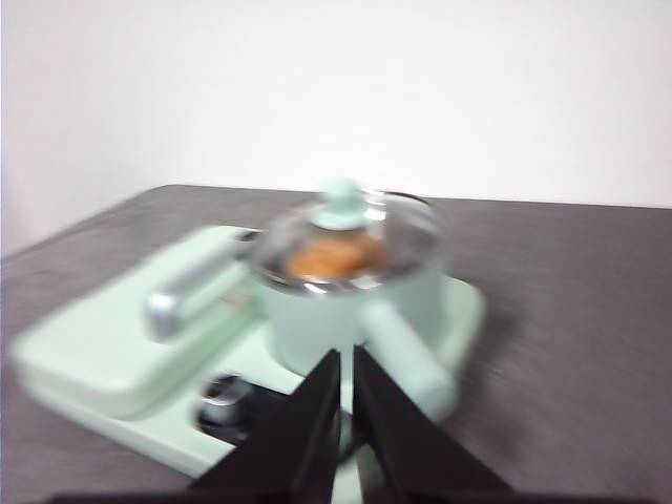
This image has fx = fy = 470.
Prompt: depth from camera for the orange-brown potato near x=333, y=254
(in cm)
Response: The orange-brown potato near x=333, y=254 sits about 36.8 cm away.

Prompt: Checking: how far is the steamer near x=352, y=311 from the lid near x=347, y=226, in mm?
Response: I get 69 mm.

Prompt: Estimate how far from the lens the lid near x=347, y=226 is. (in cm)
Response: Around 35.4 cm.

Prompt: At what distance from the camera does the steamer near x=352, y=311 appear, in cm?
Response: It's roughly 32.1 cm from the lens.

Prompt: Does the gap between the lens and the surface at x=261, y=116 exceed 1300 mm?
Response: Nope

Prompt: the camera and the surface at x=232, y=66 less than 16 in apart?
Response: Nope

